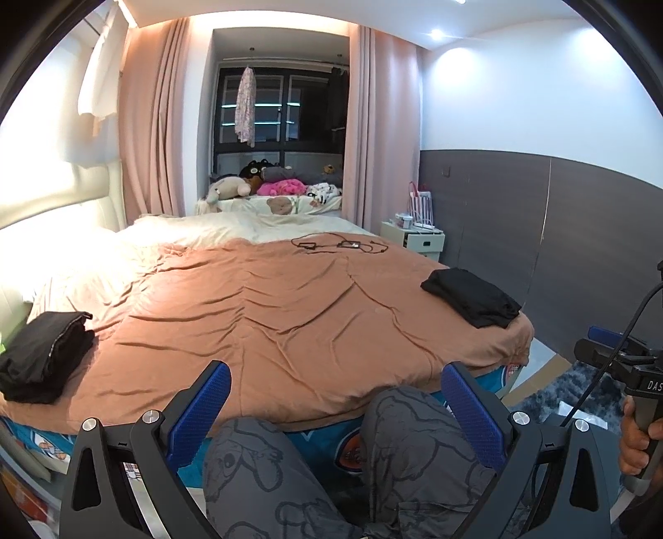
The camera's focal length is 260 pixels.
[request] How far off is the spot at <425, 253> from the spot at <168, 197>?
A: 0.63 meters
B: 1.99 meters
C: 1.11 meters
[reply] B
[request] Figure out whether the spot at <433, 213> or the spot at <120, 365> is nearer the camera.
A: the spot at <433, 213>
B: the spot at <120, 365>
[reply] B
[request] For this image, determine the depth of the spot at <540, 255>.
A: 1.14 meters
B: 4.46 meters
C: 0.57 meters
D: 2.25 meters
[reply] A
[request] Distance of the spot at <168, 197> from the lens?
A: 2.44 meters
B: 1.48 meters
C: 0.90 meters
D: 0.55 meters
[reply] B
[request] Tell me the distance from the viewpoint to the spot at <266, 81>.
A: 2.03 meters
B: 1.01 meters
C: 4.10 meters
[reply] A
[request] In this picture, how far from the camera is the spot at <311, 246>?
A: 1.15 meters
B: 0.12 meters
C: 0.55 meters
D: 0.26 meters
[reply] A
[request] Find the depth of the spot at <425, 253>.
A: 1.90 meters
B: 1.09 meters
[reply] A
